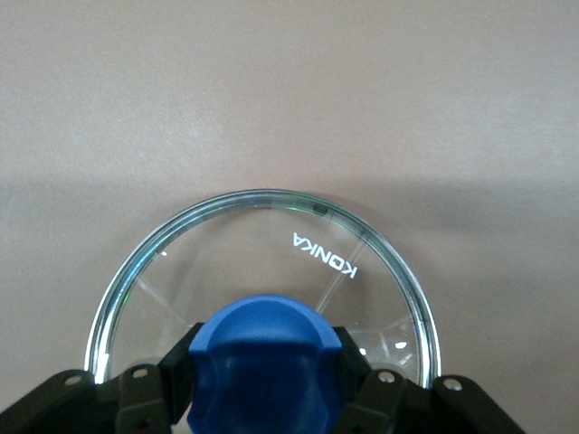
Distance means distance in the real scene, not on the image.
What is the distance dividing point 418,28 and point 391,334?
0.596 feet

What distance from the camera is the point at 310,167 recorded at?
211mm

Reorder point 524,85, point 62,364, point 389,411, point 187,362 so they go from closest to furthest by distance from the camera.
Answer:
point 389,411
point 187,362
point 524,85
point 62,364

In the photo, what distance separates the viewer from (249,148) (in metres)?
0.210

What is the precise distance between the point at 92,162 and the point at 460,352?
26.2 cm

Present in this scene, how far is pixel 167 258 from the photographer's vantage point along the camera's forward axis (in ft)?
0.707

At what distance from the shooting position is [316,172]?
0.212 metres

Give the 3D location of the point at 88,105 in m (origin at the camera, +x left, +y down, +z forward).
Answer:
(0.123, -0.070, 0.209)

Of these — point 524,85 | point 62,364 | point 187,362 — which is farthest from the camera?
point 62,364

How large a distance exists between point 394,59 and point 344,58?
2.9cm

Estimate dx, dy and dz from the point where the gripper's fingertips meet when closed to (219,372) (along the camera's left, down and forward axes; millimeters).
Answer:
(18, -3, -28)

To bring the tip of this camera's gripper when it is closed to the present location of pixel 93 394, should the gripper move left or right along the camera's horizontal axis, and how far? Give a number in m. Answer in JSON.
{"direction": "left", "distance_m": 0.049}

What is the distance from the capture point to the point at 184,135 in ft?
0.690

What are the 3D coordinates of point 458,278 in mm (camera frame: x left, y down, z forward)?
(-104, 37, 219)

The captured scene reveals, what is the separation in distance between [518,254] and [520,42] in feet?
0.410

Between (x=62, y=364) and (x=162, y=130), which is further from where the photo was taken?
(x=62, y=364)

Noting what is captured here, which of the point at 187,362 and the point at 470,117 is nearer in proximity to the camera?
the point at 187,362

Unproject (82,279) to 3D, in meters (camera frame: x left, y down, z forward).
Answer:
(0.135, 0.038, 0.224)

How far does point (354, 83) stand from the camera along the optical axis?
0.671 feet

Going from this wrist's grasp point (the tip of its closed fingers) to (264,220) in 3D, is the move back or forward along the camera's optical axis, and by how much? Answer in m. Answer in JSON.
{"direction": "forward", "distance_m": 0.049}

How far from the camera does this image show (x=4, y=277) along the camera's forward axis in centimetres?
22.4

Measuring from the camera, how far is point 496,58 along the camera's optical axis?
20.1 cm

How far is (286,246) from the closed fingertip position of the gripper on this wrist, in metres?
0.070

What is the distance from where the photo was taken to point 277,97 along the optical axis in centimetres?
20.6

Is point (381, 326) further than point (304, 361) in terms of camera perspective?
Yes

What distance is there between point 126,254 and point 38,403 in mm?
134

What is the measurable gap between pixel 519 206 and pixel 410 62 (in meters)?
0.110
